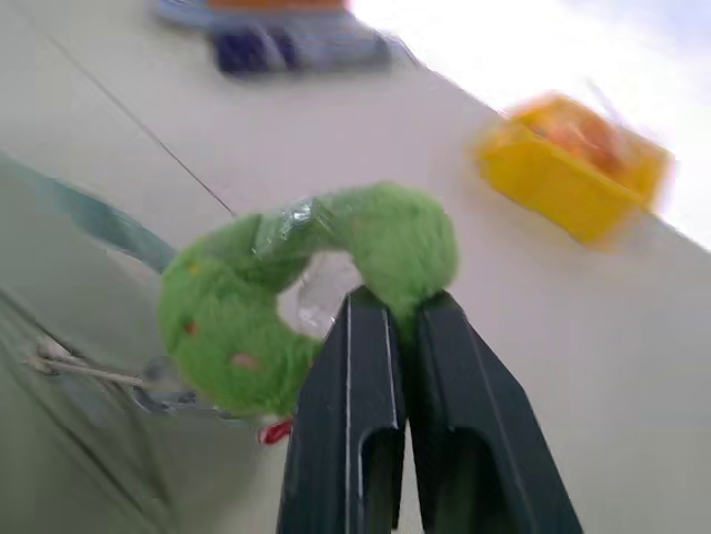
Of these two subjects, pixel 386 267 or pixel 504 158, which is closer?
pixel 386 267

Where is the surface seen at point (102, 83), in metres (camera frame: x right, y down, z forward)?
(-0.254, -0.186, 0.444)

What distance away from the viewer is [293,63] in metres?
0.53

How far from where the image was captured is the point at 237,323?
3.83 inches

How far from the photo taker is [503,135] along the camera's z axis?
44.1 cm

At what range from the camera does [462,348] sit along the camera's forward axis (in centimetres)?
7.0

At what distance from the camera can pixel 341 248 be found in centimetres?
9.9

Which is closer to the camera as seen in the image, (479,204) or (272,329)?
(272,329)

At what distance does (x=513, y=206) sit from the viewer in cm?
46.3

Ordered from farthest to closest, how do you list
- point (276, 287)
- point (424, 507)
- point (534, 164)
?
point (534, 164), point (276, 287), point (424, 507)

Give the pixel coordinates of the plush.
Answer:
(323, 284)

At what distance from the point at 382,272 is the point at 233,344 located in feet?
0.12

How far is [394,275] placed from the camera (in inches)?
3.19

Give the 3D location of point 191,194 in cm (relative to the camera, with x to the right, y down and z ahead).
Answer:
(-13.5, -6.1, 37.1)

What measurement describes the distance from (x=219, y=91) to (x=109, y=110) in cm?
11.2

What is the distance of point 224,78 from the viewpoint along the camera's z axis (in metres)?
0.49

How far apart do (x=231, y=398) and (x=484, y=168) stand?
1.409ft

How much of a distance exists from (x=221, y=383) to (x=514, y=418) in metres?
0.06
